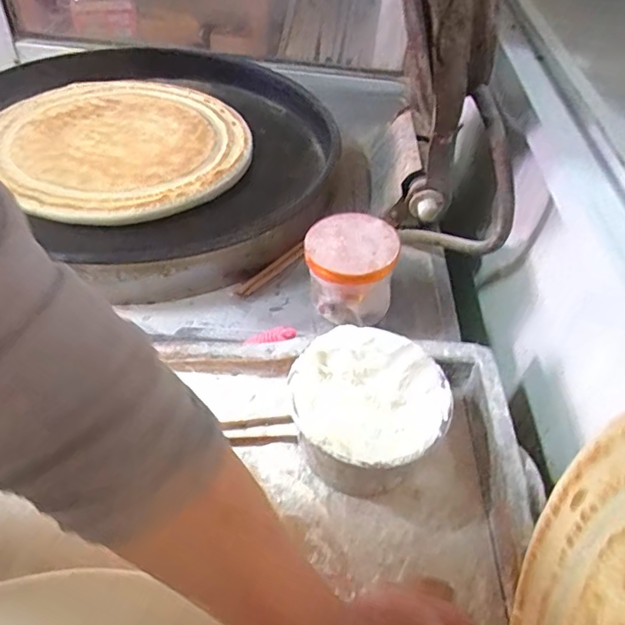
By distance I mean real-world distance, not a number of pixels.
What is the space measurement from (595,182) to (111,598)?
467 millimetres

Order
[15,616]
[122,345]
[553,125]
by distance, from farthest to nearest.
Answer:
[553,125]
[15,616]
[122,345]

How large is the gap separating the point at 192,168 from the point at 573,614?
643mm

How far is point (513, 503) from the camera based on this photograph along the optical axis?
16.03 inches

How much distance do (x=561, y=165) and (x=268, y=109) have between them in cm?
56.7

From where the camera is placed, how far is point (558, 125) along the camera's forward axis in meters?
0.463

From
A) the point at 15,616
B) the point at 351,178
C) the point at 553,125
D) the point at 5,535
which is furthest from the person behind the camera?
the point at 351,178

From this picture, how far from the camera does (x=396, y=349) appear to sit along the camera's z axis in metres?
0.458

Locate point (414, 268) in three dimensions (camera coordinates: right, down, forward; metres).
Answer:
(0.129, -0.056, 0.669)

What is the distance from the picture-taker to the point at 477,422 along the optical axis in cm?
49.1

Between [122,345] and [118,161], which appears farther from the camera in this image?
[118,161]

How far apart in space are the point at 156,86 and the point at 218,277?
448 mm

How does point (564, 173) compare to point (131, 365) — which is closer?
point (131, 365)

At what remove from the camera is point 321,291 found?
560 millimetres

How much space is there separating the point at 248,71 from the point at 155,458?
75.2cm

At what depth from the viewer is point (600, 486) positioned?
0.282m

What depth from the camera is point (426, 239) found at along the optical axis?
0.646 meters

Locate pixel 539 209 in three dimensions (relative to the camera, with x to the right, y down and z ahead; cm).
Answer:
(21.0, -9.5, 49.1)

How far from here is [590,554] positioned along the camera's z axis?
284mm

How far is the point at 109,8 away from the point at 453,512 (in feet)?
7.704

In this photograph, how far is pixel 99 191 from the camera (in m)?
0.683

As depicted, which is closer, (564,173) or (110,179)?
(564,173)

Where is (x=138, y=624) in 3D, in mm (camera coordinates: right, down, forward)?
(-121, 218, 370)
